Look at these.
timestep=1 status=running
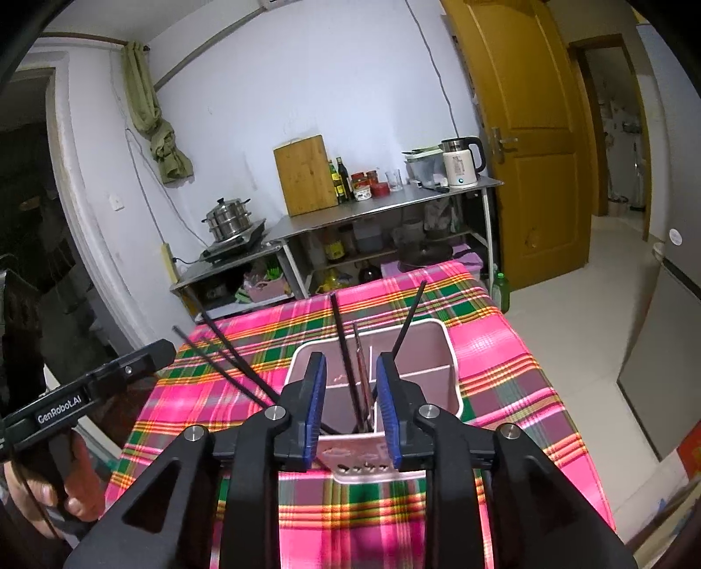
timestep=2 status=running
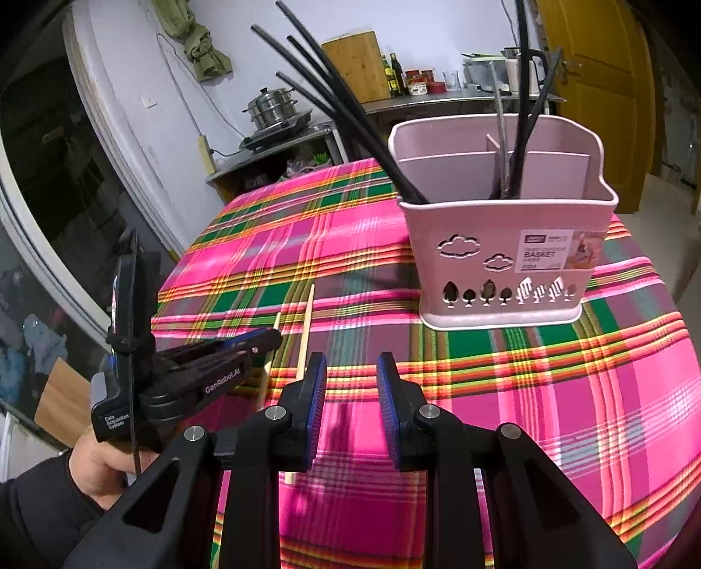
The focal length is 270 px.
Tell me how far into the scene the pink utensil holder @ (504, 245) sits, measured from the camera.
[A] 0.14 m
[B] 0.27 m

A

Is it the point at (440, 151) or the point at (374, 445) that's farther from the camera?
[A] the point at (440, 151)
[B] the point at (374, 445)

A

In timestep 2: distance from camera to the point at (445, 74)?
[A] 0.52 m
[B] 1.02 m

B

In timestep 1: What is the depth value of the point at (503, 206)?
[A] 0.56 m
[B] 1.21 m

B

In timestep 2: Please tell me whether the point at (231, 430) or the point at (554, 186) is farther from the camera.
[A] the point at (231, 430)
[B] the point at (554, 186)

B

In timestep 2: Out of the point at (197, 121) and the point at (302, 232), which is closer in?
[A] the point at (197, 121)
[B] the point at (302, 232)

B

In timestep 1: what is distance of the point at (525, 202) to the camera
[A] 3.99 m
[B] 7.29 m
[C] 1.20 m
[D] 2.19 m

C

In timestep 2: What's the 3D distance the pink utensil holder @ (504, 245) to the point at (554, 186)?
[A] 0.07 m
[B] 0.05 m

A

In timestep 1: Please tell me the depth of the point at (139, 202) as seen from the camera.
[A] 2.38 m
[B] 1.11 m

B

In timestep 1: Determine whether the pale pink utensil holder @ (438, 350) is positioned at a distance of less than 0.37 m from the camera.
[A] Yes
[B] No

A

